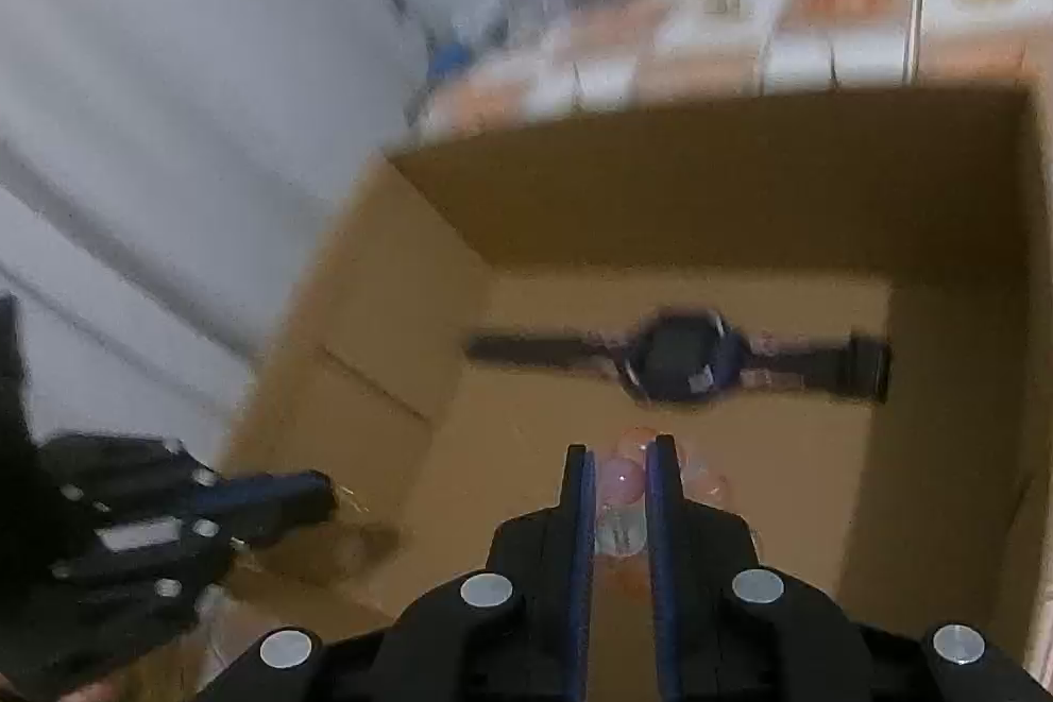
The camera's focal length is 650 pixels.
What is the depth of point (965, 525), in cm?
20.5
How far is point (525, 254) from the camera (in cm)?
36.8
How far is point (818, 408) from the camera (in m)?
0.260
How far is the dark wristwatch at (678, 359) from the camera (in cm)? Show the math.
True size ~ 4.3 cm
Edges: (678, 310), (678, 403)
Apparent size = 403 - 310 = 93 px
Distance = focal length * true size / apparent size = 650 * 4.3 / 93 = 30.1 cm
